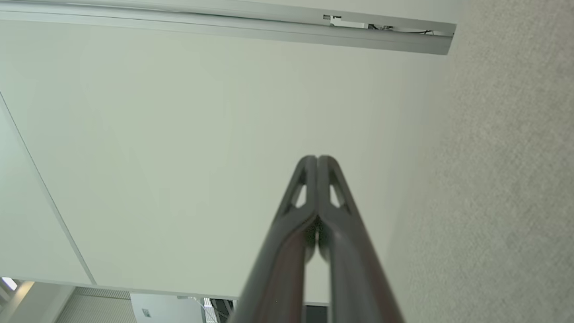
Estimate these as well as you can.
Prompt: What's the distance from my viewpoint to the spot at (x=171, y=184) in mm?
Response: 956

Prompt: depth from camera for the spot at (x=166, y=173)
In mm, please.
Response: 933

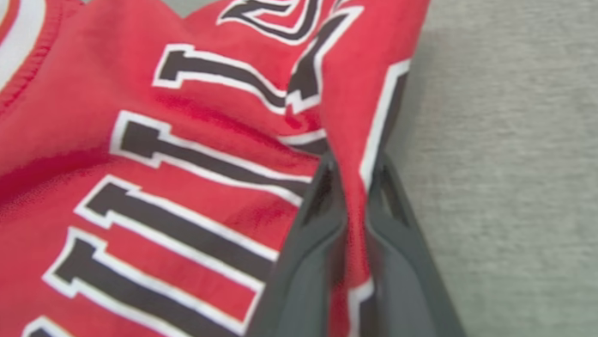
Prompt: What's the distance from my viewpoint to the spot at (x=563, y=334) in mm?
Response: 82

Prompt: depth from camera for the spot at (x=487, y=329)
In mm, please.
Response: 88

